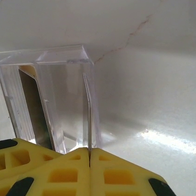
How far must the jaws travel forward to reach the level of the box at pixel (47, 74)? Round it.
Around 8 centimetres
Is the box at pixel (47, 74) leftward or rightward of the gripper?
Left
